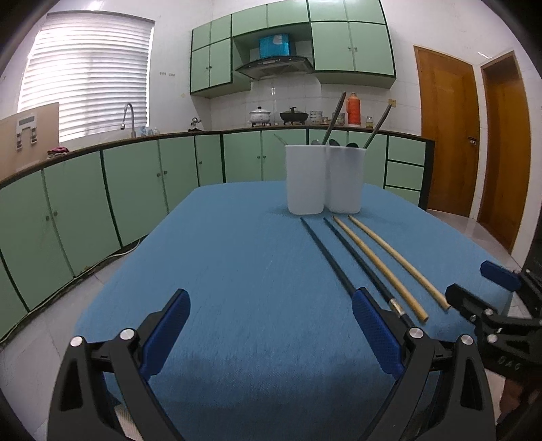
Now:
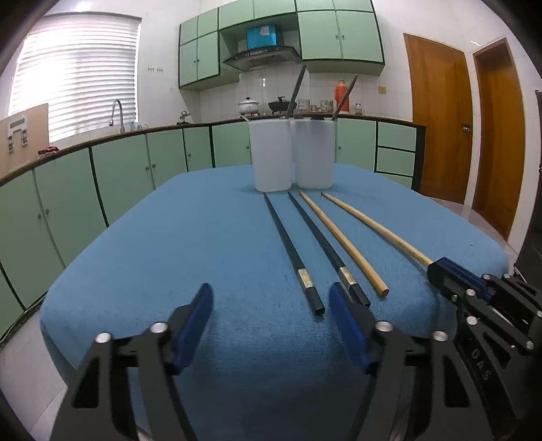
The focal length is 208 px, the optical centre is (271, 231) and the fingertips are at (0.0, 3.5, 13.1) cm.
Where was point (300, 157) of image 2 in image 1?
[333, 183]
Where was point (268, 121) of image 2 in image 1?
[307, 145]
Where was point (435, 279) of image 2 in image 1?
[454, 301]
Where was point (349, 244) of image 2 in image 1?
[393, 276]
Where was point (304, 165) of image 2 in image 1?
[336, 190]
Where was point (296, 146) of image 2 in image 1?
[330, 172]
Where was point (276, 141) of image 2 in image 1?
[312, 166]
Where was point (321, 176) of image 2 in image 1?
[351, 201]
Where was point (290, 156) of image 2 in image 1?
[324, 182]
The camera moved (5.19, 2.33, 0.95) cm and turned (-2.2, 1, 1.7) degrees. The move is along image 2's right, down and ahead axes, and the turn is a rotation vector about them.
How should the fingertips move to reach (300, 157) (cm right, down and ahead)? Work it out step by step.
Same point in image 1: (333, 183)
Lens distortion: too large to triangulate
Depth by eye ≈ 33.7 cm
Right of the camera ≈ 4.9 cm
Down from the camera ≈ -12.5 cm
Offset = (right, down, depth) - fingertips = (4.9, -12.5, 33.7) - (0.0, 3.5, 13.1) = (4.9, -16.0, 20.6) cm
Between the fingers? no
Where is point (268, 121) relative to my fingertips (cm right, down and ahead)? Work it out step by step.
Same point in image 1: (307, 145)
Lens distortion: too large to triangulate
Depth by eye ≈ 29.7 cm
Right of the camera ≈ -0.5 cm
Down from the camera ≈ -17.3 cm
Offset = (right, down, depth) - fingertips = (-0.5, -17.3, 29.7) - (0.0, 3.5, 13.1) = (-0.5, -20.8, 16.6) cm
Between the fingers? no
